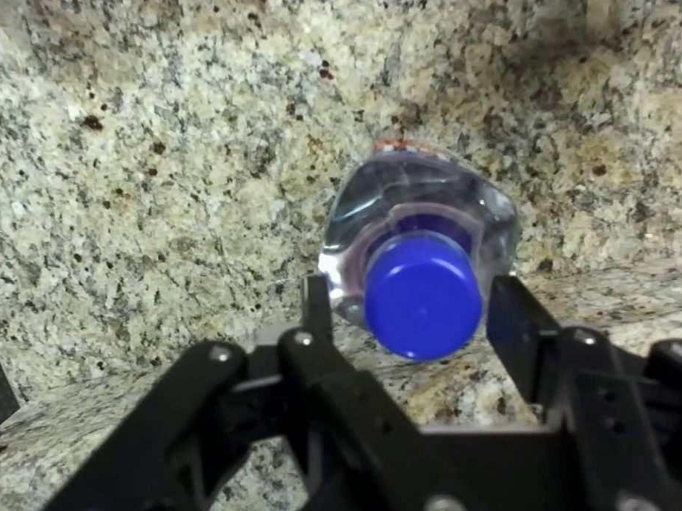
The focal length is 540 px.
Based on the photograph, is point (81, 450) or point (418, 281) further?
point (81, 450)

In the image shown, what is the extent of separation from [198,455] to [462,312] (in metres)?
0.07

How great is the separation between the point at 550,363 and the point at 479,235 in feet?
0.17

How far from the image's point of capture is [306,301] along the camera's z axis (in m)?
0.15

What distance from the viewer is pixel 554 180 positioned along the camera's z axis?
0.30 meters

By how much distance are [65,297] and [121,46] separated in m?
0.16

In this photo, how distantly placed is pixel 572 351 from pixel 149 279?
0.906 ft

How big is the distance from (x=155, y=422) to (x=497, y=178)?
0.826 feet

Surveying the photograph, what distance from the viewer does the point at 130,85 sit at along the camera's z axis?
0.31 meters

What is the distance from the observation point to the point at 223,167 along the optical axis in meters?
0.32

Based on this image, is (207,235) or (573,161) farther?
(207,235)

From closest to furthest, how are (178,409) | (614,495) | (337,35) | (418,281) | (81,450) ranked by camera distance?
(614,495) → (178,409) → (418,281) → (81,450) → (337,35)

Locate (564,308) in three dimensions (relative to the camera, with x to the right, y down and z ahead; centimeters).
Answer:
(11.1, 2.6, 27.6)

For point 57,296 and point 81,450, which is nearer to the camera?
point 81,450

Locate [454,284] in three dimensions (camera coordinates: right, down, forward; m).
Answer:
(0.028, 0.007, 0.136)

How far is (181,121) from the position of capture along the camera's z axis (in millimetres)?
310

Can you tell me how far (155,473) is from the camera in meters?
0.08

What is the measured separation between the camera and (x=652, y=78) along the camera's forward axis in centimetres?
28.5

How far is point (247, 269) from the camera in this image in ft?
1.08

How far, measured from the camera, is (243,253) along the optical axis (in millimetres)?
328

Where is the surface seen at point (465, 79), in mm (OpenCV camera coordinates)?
(66, -93, 292)

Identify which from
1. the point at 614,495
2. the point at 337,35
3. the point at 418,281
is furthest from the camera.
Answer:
the point at 337,35

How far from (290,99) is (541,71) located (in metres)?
0.13
